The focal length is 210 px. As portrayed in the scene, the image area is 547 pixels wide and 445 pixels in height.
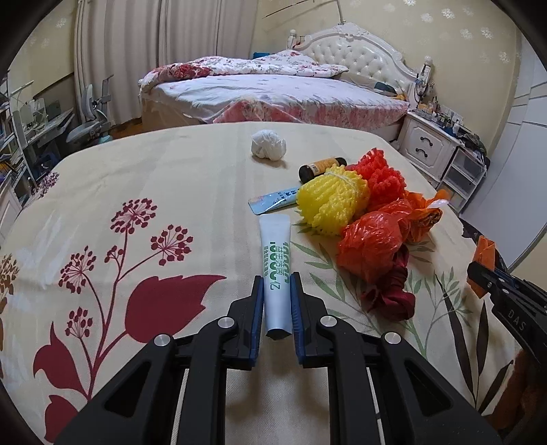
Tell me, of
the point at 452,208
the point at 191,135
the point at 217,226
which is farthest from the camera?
the point at 452,208

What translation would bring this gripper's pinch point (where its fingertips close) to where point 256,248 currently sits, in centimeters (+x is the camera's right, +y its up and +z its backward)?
(-1.6, 2.0, -4.2)

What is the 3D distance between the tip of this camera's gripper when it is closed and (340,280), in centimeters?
5.9

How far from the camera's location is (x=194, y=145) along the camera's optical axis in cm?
29.1

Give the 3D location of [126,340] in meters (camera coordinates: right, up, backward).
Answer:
(-0.105, -0.077, -0.104)

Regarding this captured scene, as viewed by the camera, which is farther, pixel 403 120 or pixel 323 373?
pixel 403 120

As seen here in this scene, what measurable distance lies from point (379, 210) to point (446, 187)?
6.319ft

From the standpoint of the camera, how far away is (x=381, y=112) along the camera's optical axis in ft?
3.442

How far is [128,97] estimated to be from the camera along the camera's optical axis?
1.680 meters

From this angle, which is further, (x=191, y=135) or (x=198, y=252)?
(x=191, y=135)

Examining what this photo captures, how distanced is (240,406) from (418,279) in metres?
0.182

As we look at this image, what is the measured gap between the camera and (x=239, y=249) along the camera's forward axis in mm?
170

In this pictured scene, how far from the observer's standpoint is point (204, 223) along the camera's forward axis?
0.609 feet

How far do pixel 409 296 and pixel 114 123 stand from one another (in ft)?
9.878

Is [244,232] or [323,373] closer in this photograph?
[323,373]

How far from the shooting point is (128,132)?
1.832m

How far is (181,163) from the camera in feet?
0.832

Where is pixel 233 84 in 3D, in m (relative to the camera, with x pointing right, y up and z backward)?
(-0.184, 0.627, -0.733)

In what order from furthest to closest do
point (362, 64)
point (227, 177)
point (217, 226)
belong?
point (362, 64) > point (227, 177) > point (217, 226)

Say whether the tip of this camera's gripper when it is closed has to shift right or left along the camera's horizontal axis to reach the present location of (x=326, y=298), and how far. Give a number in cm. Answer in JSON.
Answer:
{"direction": "right", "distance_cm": 3.7}

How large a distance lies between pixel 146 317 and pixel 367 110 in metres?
1.240

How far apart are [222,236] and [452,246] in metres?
0.270

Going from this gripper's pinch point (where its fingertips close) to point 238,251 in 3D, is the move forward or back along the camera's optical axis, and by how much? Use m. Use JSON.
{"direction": "forward", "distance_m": 0.038}

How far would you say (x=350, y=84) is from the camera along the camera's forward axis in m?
1.447

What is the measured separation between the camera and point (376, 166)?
6.90 inches

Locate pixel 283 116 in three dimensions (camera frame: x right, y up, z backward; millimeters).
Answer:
(21, 340, -563)

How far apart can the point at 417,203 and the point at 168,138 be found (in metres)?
0.381
